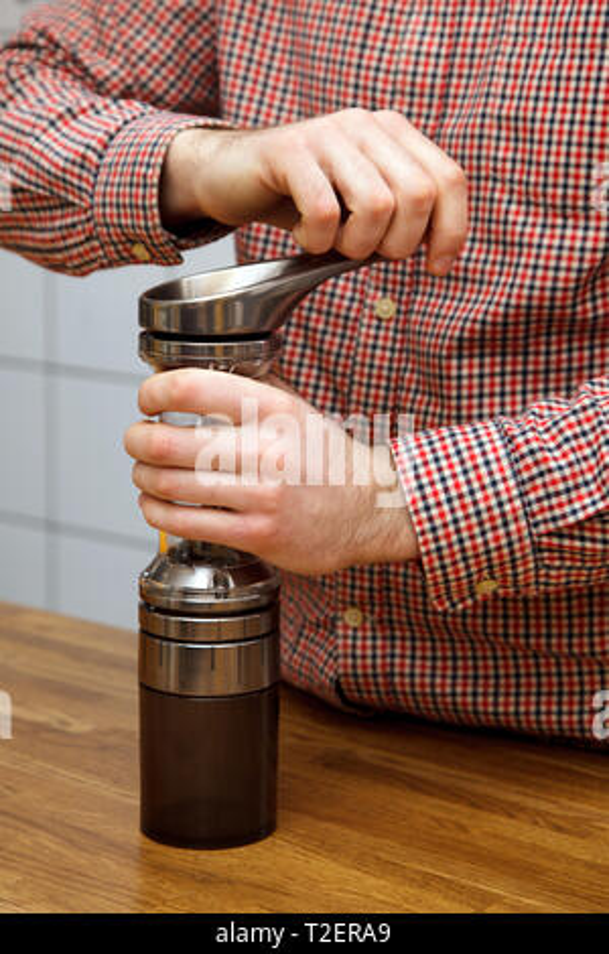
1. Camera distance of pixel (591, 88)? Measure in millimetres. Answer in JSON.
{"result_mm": 979}
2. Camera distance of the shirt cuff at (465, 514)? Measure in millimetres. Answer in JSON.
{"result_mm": 887}
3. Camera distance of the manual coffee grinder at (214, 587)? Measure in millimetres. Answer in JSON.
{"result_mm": 820}
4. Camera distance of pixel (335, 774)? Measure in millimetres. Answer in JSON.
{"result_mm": 914}
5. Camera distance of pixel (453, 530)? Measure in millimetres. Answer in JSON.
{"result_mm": 889}
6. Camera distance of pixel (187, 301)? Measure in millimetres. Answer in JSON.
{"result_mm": 811}
